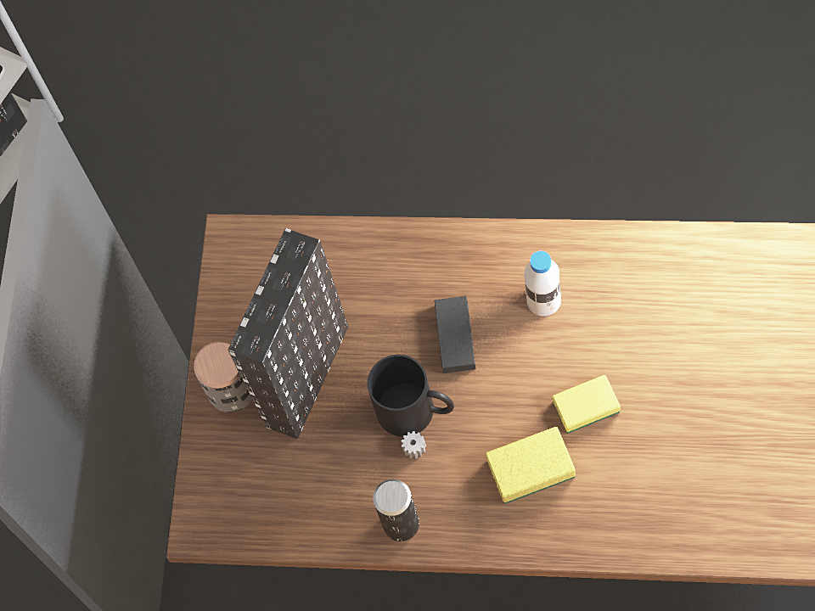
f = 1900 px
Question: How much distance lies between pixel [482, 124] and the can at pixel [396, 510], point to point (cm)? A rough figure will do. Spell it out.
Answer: one hundred thirty-two centimetres

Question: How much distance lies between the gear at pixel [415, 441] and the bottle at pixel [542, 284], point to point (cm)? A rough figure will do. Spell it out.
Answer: thirty centimetres

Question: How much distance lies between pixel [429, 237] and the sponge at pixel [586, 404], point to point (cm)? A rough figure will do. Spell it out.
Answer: thirty-seven centimetres

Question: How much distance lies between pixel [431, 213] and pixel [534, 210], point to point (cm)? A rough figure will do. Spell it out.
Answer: twenty centimetres

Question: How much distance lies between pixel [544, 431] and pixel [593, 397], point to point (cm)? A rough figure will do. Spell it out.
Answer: nine centimetres

